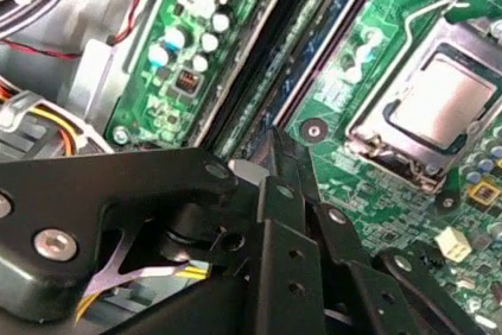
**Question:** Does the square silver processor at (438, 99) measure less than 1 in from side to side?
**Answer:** No.

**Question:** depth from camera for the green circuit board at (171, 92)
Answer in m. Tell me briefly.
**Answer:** The range from the camera to the green circuit board at (171, 92) is 0.199 m.

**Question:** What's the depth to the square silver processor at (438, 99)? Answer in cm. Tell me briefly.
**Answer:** The estimated depth of the square silver processor at (438, 99) from the camera is 19.1 cm.

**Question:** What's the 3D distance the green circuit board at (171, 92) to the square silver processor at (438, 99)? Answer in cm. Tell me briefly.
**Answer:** The green circuit board at (171, 92) and the square silver processor at (438, 99) are 11.0 cm apart.

